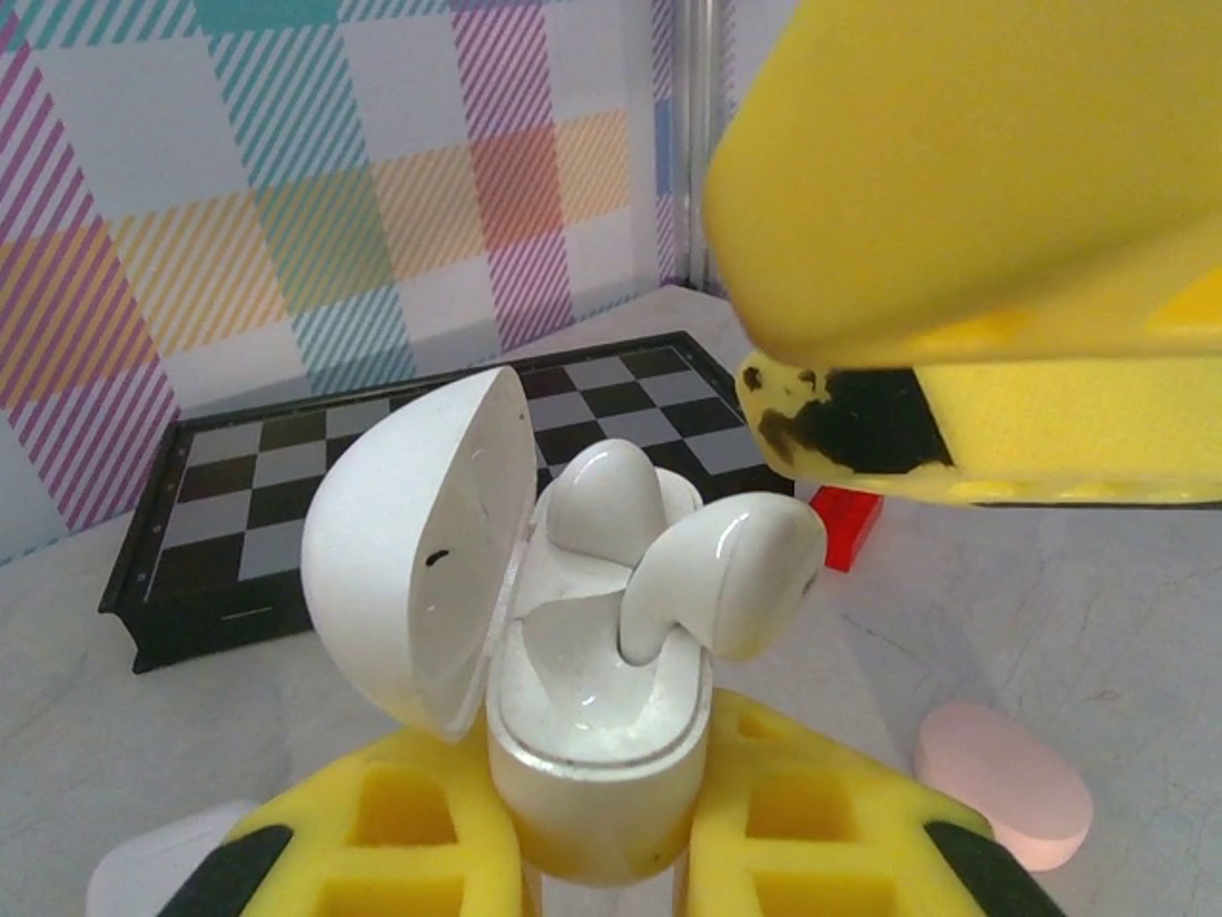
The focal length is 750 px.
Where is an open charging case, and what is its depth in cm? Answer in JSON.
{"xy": [411, 554], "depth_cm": 5.9}
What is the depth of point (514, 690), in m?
0.063
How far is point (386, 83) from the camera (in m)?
0.523
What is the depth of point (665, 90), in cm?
71.6
